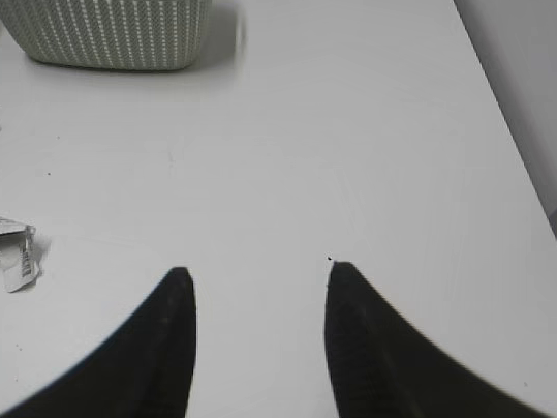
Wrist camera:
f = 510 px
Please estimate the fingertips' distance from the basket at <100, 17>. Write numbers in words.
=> Forty centimetres.
